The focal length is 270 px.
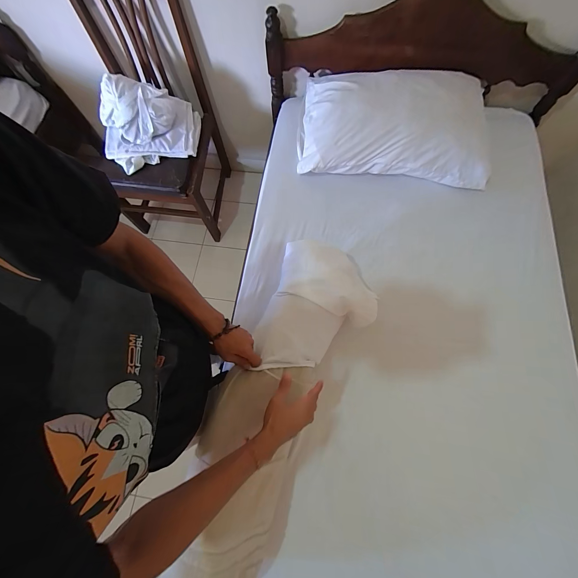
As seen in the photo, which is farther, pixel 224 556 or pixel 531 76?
pixel 531 76

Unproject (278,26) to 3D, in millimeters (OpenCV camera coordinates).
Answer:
(-37, -955, 983)

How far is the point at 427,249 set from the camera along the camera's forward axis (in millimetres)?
881

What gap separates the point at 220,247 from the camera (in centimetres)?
155.5

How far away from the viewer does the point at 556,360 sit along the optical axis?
0.714 metres

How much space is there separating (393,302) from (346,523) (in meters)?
0.597

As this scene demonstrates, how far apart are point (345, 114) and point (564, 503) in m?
1.176

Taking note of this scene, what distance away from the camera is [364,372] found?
840 millimetres

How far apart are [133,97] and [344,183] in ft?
2.909

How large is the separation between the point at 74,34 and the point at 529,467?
220.1 centimetres

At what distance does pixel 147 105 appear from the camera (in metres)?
1.054

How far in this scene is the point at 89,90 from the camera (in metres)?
1.435

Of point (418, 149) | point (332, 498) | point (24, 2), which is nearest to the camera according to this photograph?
point (332, 498)

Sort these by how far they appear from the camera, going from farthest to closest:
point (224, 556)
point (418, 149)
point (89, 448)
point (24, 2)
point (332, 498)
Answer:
point (24, 2)
point (418, 149)
point (332, 498)
point (224, 556)
point (89, 448)

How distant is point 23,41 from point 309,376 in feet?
6.297

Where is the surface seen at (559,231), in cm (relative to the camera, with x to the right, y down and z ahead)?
(117.6, -24.8, 117.5)

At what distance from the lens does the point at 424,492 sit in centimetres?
66.7

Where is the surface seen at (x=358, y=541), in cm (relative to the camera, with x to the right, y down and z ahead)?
(16.3, 59.5, 63.6)

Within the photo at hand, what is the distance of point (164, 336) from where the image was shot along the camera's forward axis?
1.464 ft

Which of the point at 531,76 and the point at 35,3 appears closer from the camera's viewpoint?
the point at 531,76

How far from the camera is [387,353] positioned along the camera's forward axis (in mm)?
840

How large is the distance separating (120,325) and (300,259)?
0.490 metres

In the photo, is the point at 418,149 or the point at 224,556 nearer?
the point at 224,556
